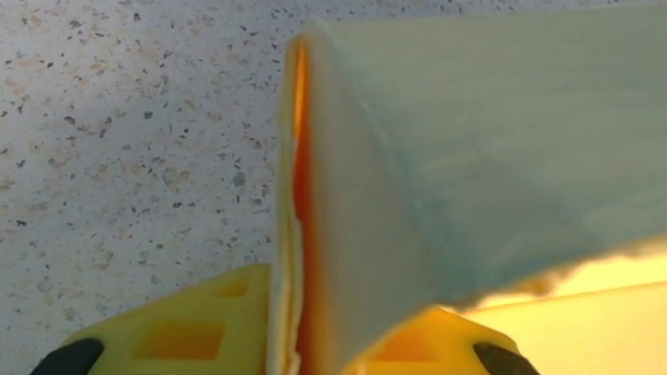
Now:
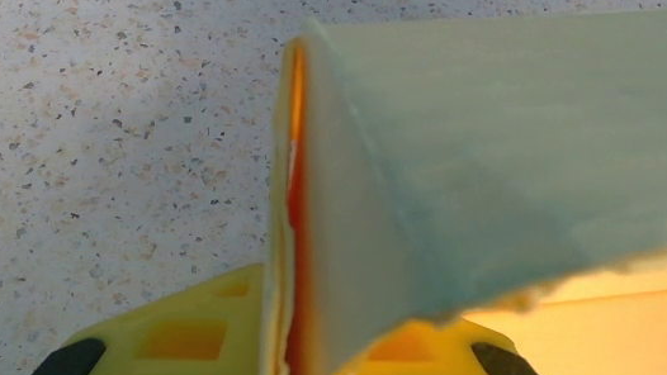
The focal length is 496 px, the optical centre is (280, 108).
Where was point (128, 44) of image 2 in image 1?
[83, 34]
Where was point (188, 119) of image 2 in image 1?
[148, 115]
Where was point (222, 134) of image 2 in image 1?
[186, 131]
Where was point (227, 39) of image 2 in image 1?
[192, 28]
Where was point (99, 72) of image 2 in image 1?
[50, 65]
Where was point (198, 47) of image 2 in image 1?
[160, 36]
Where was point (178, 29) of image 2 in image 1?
[137, 17]
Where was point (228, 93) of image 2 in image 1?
[193, 86]
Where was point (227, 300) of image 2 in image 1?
on the gripper
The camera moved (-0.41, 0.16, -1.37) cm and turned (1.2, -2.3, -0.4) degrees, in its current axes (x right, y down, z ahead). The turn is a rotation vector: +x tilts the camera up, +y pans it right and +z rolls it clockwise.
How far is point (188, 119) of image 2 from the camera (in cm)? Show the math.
Same point in image 1: (148, 115)
Lens distortion: small
With the camera's turn undone = (148, 115) rotated by (-1.2, 2.3, 0.4) degrees = (169, 124)
Disparity in x = 169 - 188 = -19 px
Pixels from centre = 169 - 280 = -111 px
Depth = (focal length * move right - pixels from centre * move ahead) / disparity = (496 * (-0.41) - (-111) * (-1.37)) / (-19) = (-203.36 - 152.07) / (-19) = -355.43 / (-19) = 18.7 cm
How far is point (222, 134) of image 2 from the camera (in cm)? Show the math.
Same point in image 1: (186, 131)
Lens distortion: small
With the camera's turn undone = (186, 131) rotated by (-1.2, 2.3, 0.4) degrees = (206, 141)
Disparity in x = 206 - 222 = -16 px
Pixels from centre = 206 - 280 = -74 px
Depth = (focal length * move right - pixels from centre * move ahead) / disparity = (496 * (-0.41) - (-74) * (-1.37)) / (-16) = (-203.36 - 101.38) / (-16) = -304.74 / (-16) = 19.0 cm
